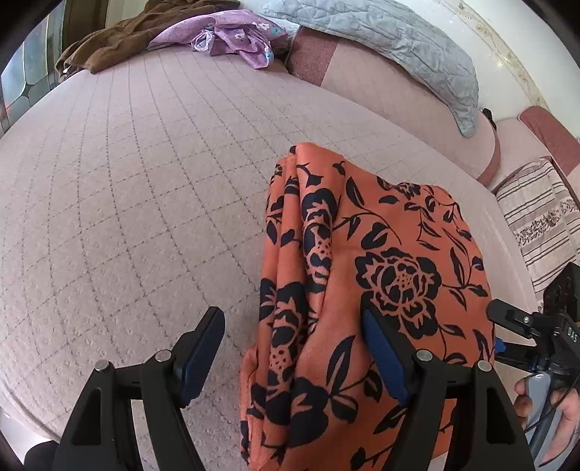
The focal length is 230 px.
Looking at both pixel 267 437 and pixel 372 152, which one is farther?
pixel 372 152

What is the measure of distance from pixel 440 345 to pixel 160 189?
238 millimetres

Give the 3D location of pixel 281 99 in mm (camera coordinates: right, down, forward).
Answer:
(-14, -218, 322)

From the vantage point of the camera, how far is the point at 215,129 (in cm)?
22.9

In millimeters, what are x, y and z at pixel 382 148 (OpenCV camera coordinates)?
(155, -149, 347)

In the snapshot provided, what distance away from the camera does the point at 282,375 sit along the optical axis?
8.9 cm

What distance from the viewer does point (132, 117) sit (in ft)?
0.66

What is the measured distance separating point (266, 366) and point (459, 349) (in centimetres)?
13.1

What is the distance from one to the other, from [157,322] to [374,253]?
0.14 m

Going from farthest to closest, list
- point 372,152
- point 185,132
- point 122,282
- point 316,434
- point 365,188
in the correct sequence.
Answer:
1. point 372,152
2. point 185,132
3. point 365,188
4. point 122,282
5. point 316,434

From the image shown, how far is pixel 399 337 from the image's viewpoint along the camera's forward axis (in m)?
0.08

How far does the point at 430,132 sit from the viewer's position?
509 mm

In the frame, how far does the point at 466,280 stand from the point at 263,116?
0.973ft

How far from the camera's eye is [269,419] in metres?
0.08

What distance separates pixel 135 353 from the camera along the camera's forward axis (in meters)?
0.10

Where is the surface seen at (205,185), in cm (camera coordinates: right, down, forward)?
(-7.2, -4.3, 18.4)

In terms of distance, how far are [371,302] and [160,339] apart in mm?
122

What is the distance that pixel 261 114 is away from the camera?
276 millimetres

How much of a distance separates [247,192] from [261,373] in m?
0.14

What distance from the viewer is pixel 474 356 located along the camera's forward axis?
10.9 cm

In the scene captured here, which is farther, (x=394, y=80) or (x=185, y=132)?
(x=394, y=80)

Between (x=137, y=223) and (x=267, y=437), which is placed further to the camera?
(x=137, y=223)

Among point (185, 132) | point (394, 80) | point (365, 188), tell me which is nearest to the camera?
point (365, 188)
